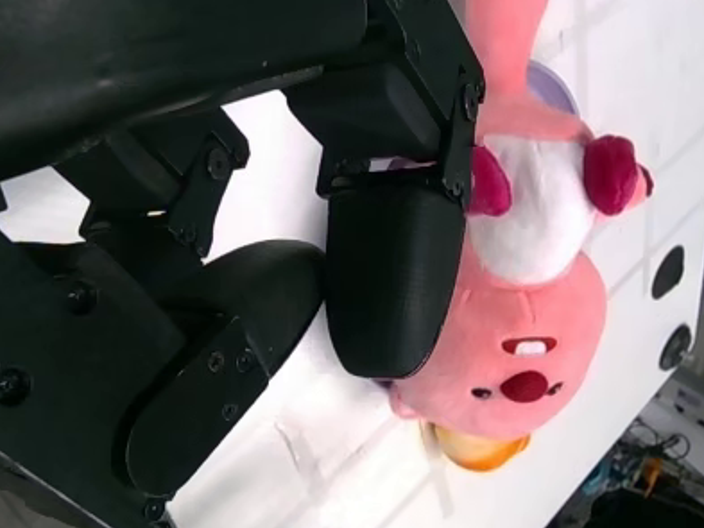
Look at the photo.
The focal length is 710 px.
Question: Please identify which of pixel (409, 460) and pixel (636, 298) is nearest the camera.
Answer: pixel (409, 460)

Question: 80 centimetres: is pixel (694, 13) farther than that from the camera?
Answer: nope

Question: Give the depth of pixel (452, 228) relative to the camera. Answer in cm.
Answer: roughly 14.4 centimetres

